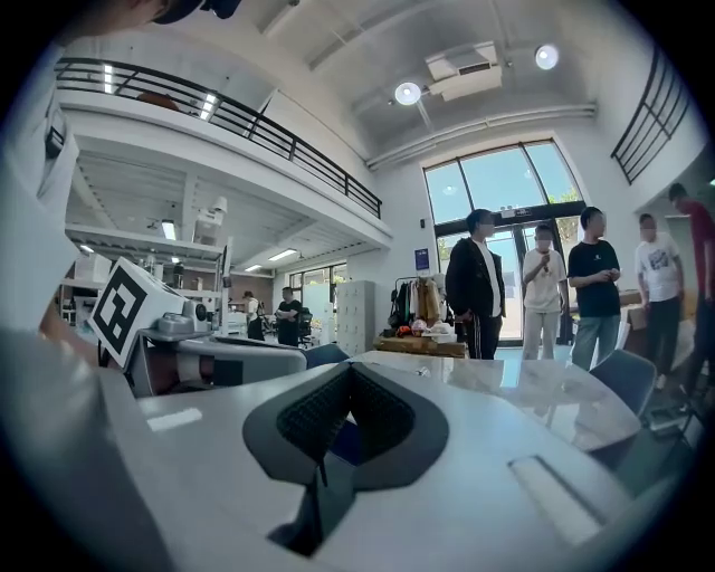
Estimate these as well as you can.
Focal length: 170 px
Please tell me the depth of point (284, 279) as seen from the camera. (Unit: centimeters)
About 569cm from the camera.

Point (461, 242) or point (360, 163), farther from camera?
Point (360, 163) is deeper.

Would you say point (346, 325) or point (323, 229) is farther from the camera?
My answer is point (346, 325).

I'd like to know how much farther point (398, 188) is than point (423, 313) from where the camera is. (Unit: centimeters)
Close to 103cm.

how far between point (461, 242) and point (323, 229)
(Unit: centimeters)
Around 280cm.

